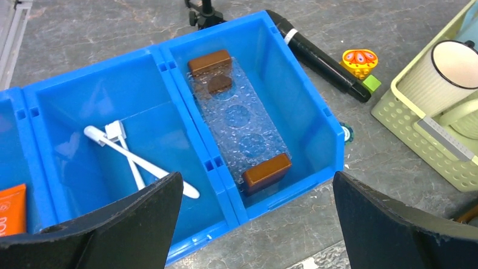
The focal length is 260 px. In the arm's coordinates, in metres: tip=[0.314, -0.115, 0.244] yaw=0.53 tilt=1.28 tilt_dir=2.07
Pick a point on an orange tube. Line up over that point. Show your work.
Orange tube: pixel (13, 219)
Going straight down, the gripper lands at: (245, 218)
Offset right in the picture ≈ -0.280 m
Offset up in the picture ≈ 0.002 m
Picture right, in the arm's axes = (cos(yaw), sin(yaw)) = (cos(0.53), sin(0.53)) = (0.863, 0.506)
Picture up, in the arm's axes = (-sin(yaw), cos(yaw)) = (-0.506, 0.863)
Move = offset right × picture right + offset up × picture up = -0.280 × (0.863, 0.506) + 0.002 × (-0.506, 0.863) = (-0.243, -0.140) m
New position = tip + move = (0.314, -0.115) + (-0.243, -0.140) = (0.071, -0.255) m
Distance to move = √((-0.243)² + (-0.140)²) = 0.280 m
Lined up before the move (within 0.02 m)? 0.280 ≥ 0.02, so no
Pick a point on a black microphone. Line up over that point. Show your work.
Black microphone: pixel (311, 56)
Going straight down, the gripper lands at: (245, 218)
Offset right in the picture ≈ 0.108 m
Offset up in the picture ≈ 0.271 m
Picture right, in the arm's axes = (cos(yaw), sin(yaw)) = (cos(0.53), sin(0.53)) = (0.863, 0.506)
Picture up, in the arm's axes = (-sin(yaw), cos(yaw)) = (-0.506, 0.863)
Move = offset right × picture right + offset up × picture up = 0.108 × (0.863, 0.506) + 0.271 × (-0.506, 0.863) = (-0.044, 0.289) m
New position = tip + move = (0.314, -0.115) + (-0.044, 0.289) = (0.270, 0.174) m
Distance to move = √((-0.044)² + 0.289²) = 0.292 m
Lined up before the move (within 0.02 m)? 0.292 ≥ 0.02, so no
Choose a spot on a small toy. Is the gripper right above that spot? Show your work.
Small toy: pixel (359, 62)
Going straight down, the gripper lands at: (245, 218)
Offset right in the picture ≈ 0.191 m
Offset up in the picture ≈ 0.264 m
Picture right, in the arm's axes = (cos(yaw), sin(yaw)) = (cos(0.53), sin(0.53)) = (0.863, 0.506)
Picture up, in the arm's axes = (-sin(yaw), cos(yaw)) = (-0.506, 0.863)
Move = offset right × picture right + offset up × picture up = 0.191 × (0.863, 0.506) + 0.264 × (-0.506, 0.863) = (0.031, 0.324) m
New position = tip + move = (0.314, -0.115) + (0.031, 0.324) = (0.345, 0.209) m
Distance to move = √(0.031² + 0.324²) = 0.325 m
Lined up (within 0.02 m)? 0.325 ≥ 0.02, so no
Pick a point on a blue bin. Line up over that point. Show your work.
Blue bin: pixel (305, 122)
Going straight down, the gripper lands at: (245, 218)
Offset right in the picture ≈ 0.081 m
Offset up in the picture ≈ 0.128 m
Picture right, in the arm's axes = (cos(yaw), sin(yaw)) = (cos(0.53), sin(0.53)) = (0.863, 0.506)
Picture up, in the arm's axes = (-sin(yaw), cos(yaw)) = (-0.506, 0.863)
Move = offset right × picture right + offset up × picture up = 0.081 × (0.863, 0.506) + 0.128 × (-0.506, 0.863) = (0.005, 0.151) m
New position = tip + move = (0.314, -0.115) + (0.005, 0.151) = (0.319, 0.036) m
Distance to move = √(0.005² + 0.151²) = 0.151 m
Lined up before the move (within 0.02 m)? 0.151 ≥ 0.02, so no
